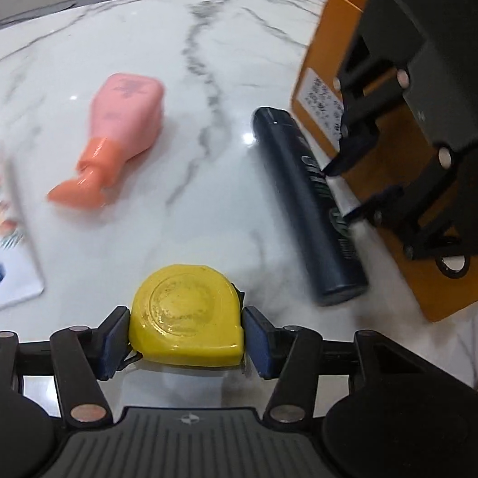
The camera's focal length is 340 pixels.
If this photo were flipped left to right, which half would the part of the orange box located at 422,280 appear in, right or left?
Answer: Left.
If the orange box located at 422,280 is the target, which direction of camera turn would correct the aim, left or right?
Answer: Right.
